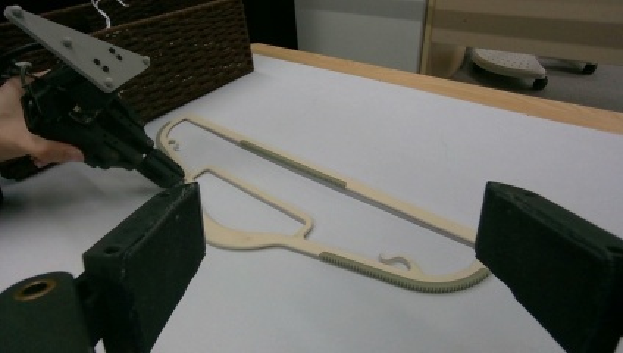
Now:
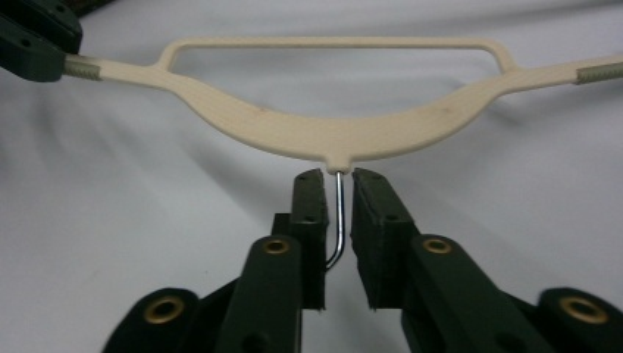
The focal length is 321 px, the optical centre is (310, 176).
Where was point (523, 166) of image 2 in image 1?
[343, 225]
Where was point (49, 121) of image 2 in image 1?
[72, 213]
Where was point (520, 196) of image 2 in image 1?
[339, 239]
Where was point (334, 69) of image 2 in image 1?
[255, 179]
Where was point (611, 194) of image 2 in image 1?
[378, 235]
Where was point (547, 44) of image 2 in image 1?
[366, 165]
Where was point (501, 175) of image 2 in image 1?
[332, 230]
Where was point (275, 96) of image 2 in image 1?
[220, 195]
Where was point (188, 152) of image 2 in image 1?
hidden
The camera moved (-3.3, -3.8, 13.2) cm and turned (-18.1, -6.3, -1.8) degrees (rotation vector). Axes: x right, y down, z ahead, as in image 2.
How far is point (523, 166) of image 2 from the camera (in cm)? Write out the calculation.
In image 1: (343, 225)
Lens distortion: small
With the camera's turn undone = (343, 225) rotated by (18.1, 6.3, 1.8) degrees = (380, 124)
Disparity in x = 380 − 523 = -143 px
Pixels from centre = 380 − 310 = 70 px
Depth = (focal length × move right − pixels from centre × move ahead) / disparity = (321 × (-3.3) − 70 × 13.2) / (-143) = (-1059.3 − 924) / (-143) = -1983.3 / (-143) = 13.9 cm
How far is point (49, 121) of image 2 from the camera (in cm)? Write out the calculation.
In image 1: (72, 213)
Lens distortion: small
With the camera's turn undone = (72, 213) rotated by (18.1, 6.3, 1.8) degrees = (120, 105)
Disparity in x = 120 − 49 = 71 px
Pixels from centre = 120 − 310 = -190 px
Depth = (focal length × move right − pixels from centre × move ahead) / disparity = (321 × (-3.3) − (-190) × 13.2) / 71 = (-1059.3 − (-2508)) / 71 = 1448.7 / 71 = 20.4 cm
